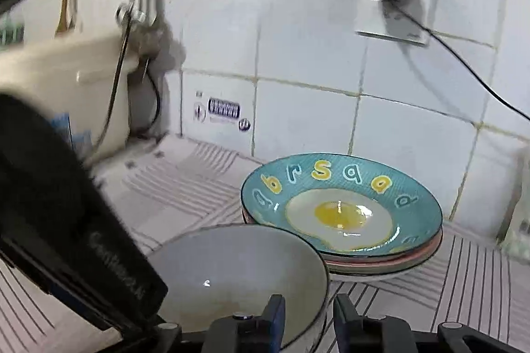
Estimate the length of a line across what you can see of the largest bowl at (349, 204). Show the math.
True size ~ 19.9 cm
Edges: (241, 196), (442, 214)
Apparent size = sqrt((442 - 241)**2 + (214 - 196)**2) = 202 px
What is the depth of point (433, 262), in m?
0.337
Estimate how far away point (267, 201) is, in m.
0.350
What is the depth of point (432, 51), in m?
0.335
